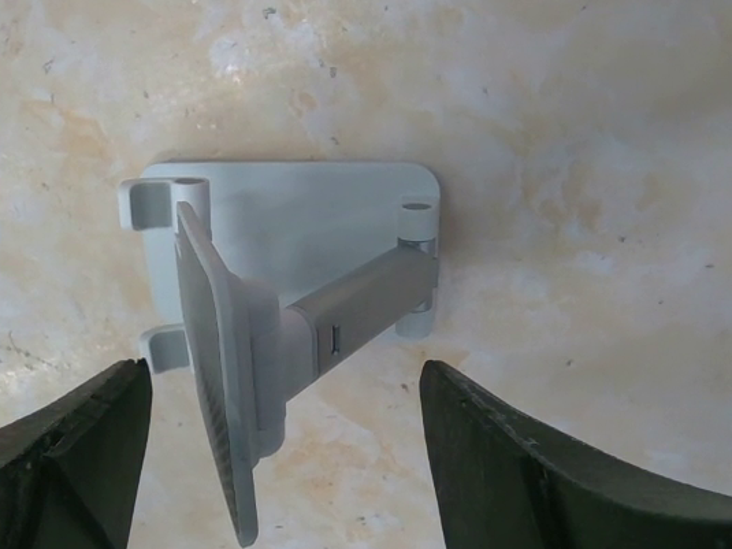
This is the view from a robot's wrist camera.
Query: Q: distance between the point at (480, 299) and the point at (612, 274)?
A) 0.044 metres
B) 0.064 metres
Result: A) 0.044 metres
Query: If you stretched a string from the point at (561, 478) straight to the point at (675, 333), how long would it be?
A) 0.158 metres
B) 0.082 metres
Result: A) 0.158 metres
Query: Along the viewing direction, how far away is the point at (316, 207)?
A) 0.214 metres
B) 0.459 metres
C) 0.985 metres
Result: A) 0.214 metres
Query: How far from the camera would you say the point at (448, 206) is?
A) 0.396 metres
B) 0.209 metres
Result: B) 0.209 metres
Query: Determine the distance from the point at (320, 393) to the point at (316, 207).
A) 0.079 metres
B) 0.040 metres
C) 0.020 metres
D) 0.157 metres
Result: A) 0.079 metres
